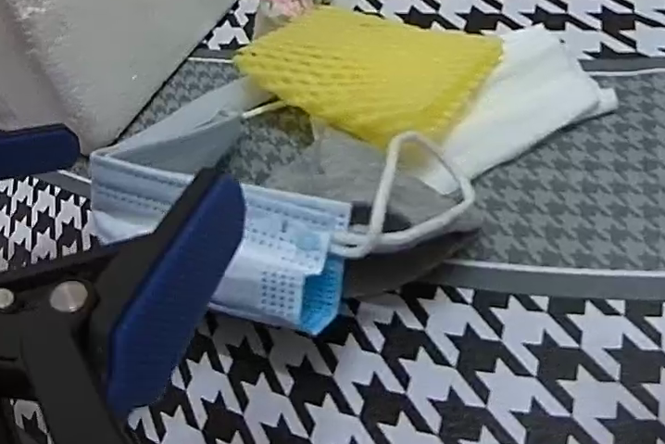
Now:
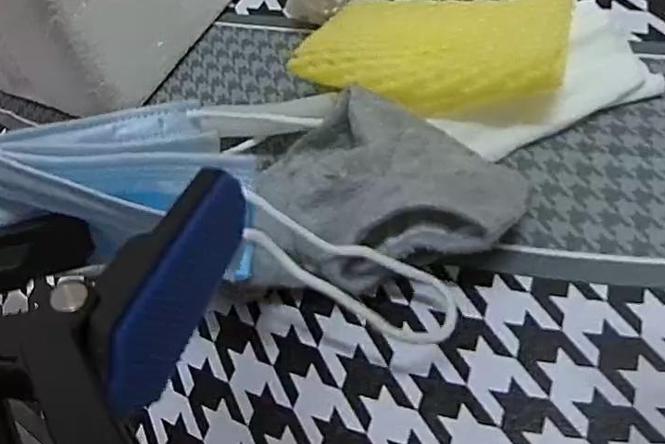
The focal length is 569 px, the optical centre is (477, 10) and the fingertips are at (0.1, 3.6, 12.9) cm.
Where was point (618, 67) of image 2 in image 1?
[571, 85]
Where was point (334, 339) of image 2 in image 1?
[350, 367]
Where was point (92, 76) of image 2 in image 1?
[69, 106]
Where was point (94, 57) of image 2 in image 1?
[71, 87]
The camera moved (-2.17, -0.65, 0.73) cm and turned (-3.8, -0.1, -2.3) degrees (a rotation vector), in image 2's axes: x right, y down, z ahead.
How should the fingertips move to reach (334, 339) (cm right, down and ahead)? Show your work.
In image 1: (350, 367)
Lens distortion: too large to triangulate
Estimated depth ~ 15.4 cm
Right of the camera ~ -4.5 cm
Down from the camera ~ 10.4 cm
Offset = (right, down, depth) - fingertips = (-4.5, 10.4, 15.4) - (0.1, 3.6, 12.9) = (-4.6, 6.8, 2.5) cm
Between the fingers? no
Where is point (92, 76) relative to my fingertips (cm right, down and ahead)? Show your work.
In image 1: (69, 106)
Lens distortion: too large to triangulate
Estimated depth ~ 21.9 cm
Right of the camera ~ -17.9 cm
Down from the camera ~ 3.1 cm
Offset = (right, down, depth) - fingertips = (-17.9, 3.1, 21.9) - (0.1, 3.6, 12.9) = (-18.0, -0.5, 9.0) cm
Between the fingers? no
